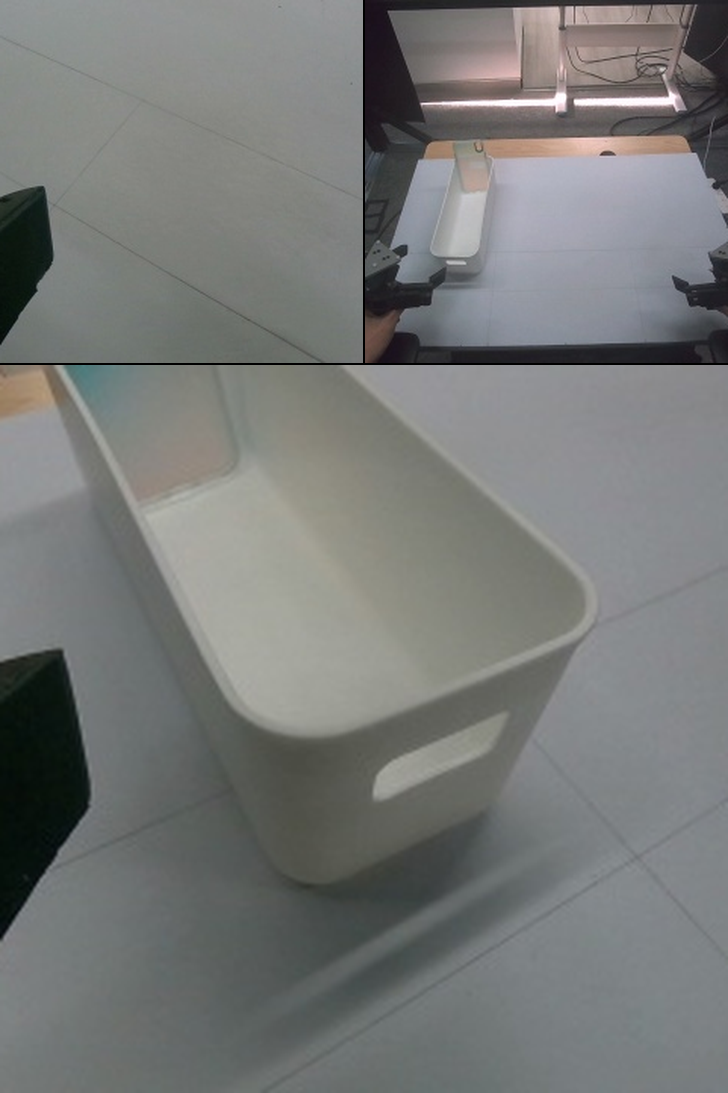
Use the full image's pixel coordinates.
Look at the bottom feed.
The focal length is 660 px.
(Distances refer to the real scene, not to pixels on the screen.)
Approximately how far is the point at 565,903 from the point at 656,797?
2.32 inches

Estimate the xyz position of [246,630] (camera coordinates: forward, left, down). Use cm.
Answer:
(28.3, 5.0, -4.2)

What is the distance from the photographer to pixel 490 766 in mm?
198

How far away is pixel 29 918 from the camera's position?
206 millimetres

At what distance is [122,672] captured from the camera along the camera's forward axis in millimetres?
268

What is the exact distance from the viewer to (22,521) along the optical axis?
0.325 m

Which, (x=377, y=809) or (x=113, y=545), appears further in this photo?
(x=113, y=545)

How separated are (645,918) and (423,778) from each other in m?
0.096

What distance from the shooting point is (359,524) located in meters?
0.274

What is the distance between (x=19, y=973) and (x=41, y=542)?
20.9 centimetres

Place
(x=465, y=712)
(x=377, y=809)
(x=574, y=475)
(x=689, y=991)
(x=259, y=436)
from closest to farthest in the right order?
(x=465, y=712) < (x=377, y=809) < (x=689, y=991) < (x=259, y=436) < (x=574, y=475)

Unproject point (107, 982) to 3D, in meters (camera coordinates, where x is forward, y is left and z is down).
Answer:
(0.195, 0.076, 0.075)

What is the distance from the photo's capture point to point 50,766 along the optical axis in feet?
0.270

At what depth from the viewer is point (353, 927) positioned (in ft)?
0.683

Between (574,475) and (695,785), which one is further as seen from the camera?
(574,475)

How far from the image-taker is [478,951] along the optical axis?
0.672ft

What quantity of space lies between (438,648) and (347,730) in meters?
0.122
